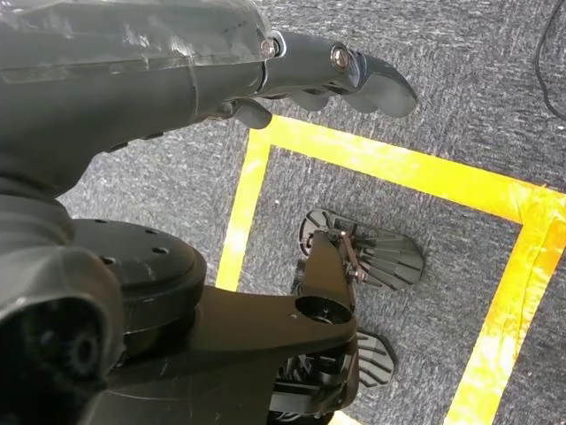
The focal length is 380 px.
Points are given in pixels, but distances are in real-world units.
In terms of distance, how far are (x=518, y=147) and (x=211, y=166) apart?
441 mm

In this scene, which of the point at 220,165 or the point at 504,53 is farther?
the point at 220,165

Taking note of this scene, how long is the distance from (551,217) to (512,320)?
13.1 cm

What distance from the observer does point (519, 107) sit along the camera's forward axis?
16.39 inches

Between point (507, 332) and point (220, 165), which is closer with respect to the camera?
point (507, 332)

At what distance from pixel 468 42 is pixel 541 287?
30.2 cm

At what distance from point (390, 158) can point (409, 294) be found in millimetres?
185

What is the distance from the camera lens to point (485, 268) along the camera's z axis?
0.45 meters

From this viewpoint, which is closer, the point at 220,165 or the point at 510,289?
the point at 510,289

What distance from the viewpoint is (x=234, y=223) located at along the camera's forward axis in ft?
2.06

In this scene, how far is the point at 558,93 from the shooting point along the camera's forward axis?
0.40m

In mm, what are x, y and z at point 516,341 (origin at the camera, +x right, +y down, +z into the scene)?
(280, 154, 434)

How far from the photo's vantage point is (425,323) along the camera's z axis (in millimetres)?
493

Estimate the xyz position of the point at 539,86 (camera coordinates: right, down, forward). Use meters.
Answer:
(0.288, -0.141, 0.404)

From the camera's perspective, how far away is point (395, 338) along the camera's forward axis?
1.700 ft

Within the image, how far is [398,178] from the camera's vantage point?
50.1 cm

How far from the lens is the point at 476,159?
0.45 metres

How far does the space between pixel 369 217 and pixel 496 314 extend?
20.0cm

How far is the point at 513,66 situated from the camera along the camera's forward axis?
0.42 metres

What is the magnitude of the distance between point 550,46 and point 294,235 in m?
0.40

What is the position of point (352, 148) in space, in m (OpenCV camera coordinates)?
(0.099, -0.090, 0.536)
